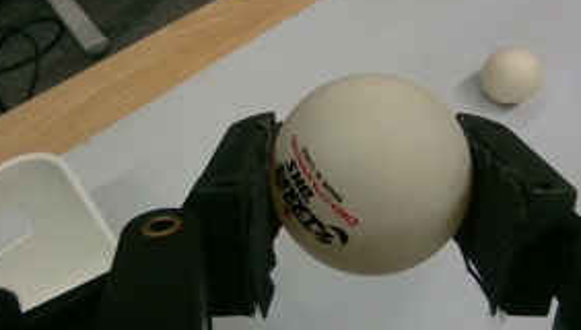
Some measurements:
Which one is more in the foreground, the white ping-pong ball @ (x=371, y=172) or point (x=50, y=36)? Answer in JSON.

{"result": "white ping-pong ball @ (x=371, y=172)"}

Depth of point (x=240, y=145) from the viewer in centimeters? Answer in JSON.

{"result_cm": 9.1}

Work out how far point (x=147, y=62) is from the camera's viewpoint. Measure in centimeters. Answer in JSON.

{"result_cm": 40.2}

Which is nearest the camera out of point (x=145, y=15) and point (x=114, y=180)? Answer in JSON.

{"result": "point (x=114, y=180)"}

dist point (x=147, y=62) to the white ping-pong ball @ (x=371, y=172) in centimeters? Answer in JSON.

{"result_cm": 36.5}

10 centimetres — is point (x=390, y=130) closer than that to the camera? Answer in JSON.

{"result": true}

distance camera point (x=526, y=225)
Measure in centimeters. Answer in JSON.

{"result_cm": 7.1}

